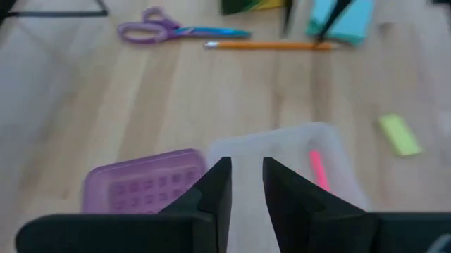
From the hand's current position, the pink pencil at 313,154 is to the right.
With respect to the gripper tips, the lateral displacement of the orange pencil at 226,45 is 1.2 cm left.
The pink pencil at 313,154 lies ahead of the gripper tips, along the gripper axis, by 13.5 cm.
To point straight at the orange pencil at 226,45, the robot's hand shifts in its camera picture up.
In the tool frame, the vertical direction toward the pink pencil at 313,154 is down.
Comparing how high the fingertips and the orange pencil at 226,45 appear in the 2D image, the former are lower.
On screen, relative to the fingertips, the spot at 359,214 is lower.
